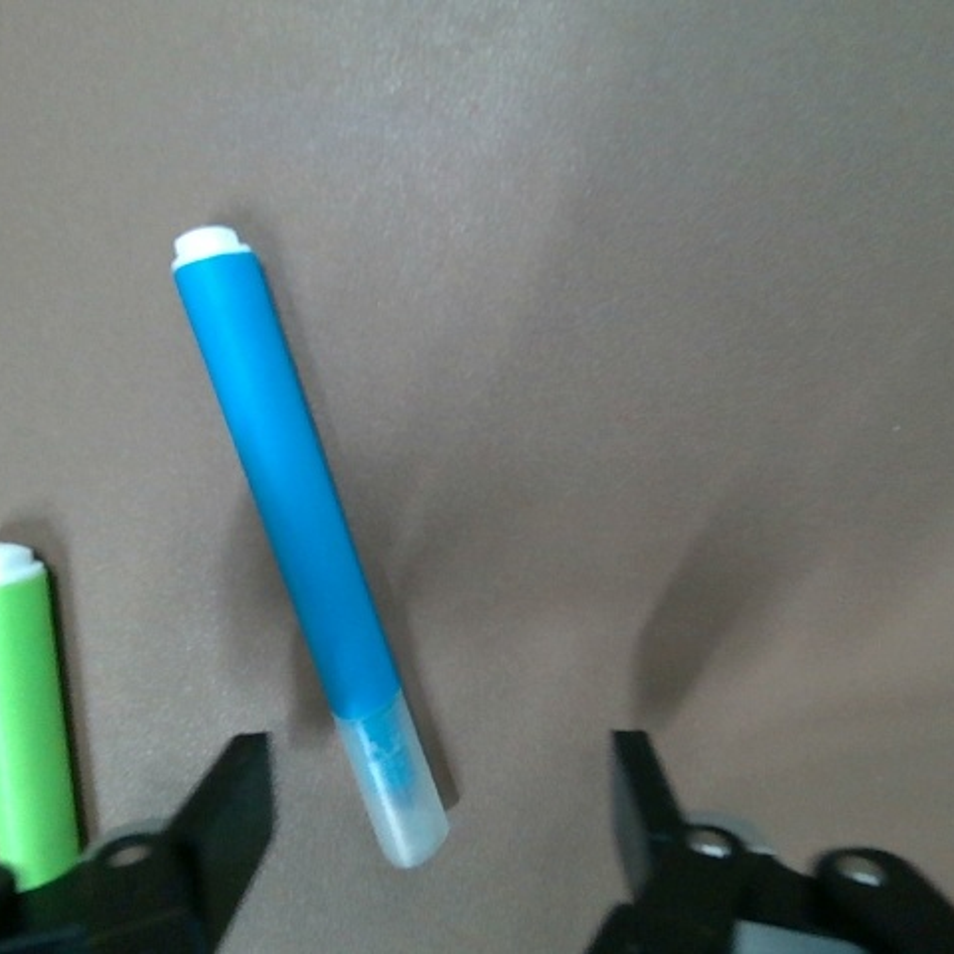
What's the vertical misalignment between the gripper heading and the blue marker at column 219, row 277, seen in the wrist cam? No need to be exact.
up 10 cm

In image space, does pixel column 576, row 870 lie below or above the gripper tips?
below

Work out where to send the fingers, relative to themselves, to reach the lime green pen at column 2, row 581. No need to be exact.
left 8 cm, then up 4 cm, then back 1 cm

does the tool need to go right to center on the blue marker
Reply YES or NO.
NO

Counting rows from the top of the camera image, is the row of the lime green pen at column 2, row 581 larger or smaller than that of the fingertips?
smaller

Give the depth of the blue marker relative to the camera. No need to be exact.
approximately 14 cm

